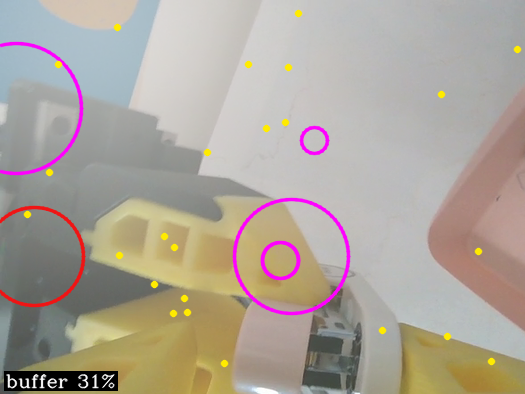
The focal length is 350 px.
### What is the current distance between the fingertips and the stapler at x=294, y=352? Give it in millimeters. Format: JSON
{"estimate_mm": 17}

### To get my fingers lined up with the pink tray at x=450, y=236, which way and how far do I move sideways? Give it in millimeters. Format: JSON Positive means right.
{"right_mm": 111}

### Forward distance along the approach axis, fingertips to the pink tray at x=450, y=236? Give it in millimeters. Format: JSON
{"estimate_mm": 138}

